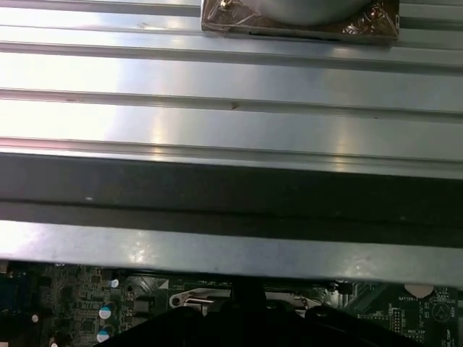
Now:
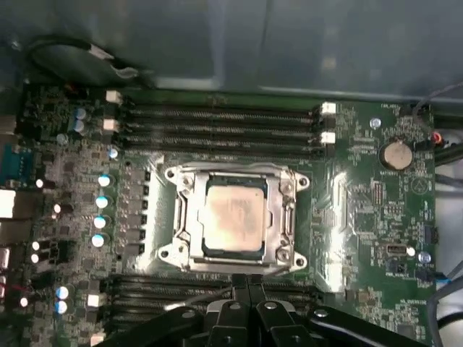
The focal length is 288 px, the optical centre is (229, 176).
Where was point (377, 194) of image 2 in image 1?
[396, 321]
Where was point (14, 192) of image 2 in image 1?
[6, 343]
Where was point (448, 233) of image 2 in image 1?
out of view
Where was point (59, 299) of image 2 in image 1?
out of view
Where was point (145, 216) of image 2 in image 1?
hidden
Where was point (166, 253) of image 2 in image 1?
out of view
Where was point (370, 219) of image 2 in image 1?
out of view
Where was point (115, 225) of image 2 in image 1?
out of view
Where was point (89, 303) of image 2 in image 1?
out of view
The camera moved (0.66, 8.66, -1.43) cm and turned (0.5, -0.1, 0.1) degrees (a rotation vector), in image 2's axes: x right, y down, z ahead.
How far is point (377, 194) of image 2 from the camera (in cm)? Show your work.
In image 1: (396, 321)
Lens distortion: small
Corrected for the turn = (396, 321) rotated by (-0.5, 0.1, -0.1) degrees = (398, 324)
Disparity in y = 324 - 194 = 130 px
Pixels from centre = 324 - 176 = 148 px
Depth = (focal length * move down - pixels from centre * move ahead) / disparity = (288 * 8.66 - 148 * (-1.43)) / 130 = (2494.08 - (-211.64)) / 130 = 2705.72 / 130 = 20.8 cm
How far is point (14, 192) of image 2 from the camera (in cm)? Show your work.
In image 1: (6, 343)
Lens distortion: small
Corrected for the turn = (6, 343) rotated by (-0.5, 0.1, -0.1) degrees = (6, 347)
Disparity in y = 347 - 192 = 155 px
Pixels from centre = 347 - 176 = 171 px
Depth = (focal length * move down - pixels from centre * move ahead) / disparity = (288 * 8.66 - 171 * (-1.43)) / 155 = (2494.08 - (-244.53)) / 155 = 2738.61 / 155 = 17.7 cm
